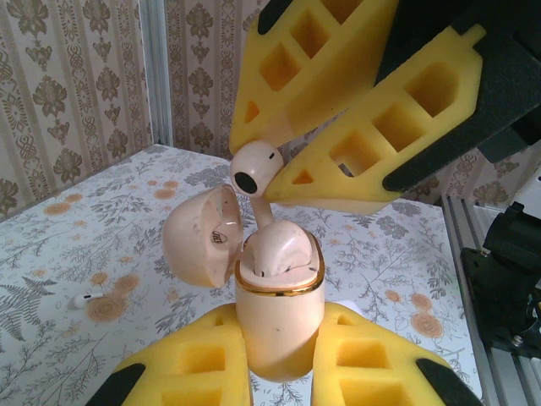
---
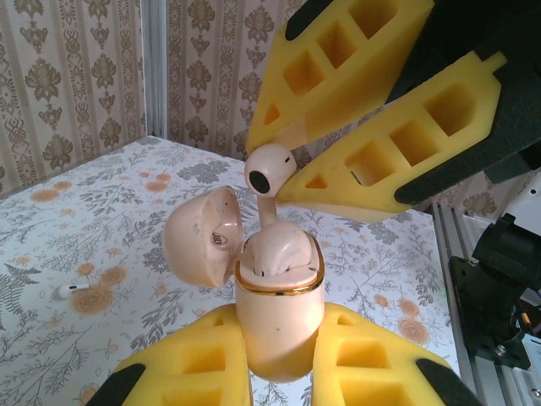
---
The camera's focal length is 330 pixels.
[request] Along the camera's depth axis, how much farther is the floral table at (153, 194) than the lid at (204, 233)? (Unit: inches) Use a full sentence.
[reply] The floral table at (153, 194) sits deeper in the scene than the lid at (204, 233), by 21.0in.
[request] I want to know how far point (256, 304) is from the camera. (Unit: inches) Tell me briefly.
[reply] Along the camera's viewing axis, point (256, 304) is 2.8in out.
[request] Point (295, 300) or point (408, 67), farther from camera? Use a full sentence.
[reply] Of point (295, 300) and point (408, 67), the one with the larger depth is point (408, 67).
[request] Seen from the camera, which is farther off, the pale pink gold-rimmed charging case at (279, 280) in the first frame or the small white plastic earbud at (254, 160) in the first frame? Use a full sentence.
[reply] Between the pale pink gold-rimmed charging case at (279, 280) in the first frame and the small white plastic earbud at (254, 160) in the first frame, the more distant from the lens is the small white plastic earbud.
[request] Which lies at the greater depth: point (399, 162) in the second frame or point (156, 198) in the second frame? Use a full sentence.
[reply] Between point (156, 198) in the second frame and point (399, 162) in the second frame, the one that lies farther from the camera is point (156, 198) in the second frame.
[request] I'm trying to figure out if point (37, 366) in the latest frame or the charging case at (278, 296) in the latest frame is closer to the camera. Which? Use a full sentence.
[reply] Looking at point (37, 366) in the latest frame and the charging case at (278, 296) in the latest frame, the camera sits closer to the charging case at (278, 296) in the latest frame.
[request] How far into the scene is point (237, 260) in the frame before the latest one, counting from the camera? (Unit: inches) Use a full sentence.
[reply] From where the picture was taken, point (237, 260) in the frame before the latest one is about 3.2in away.
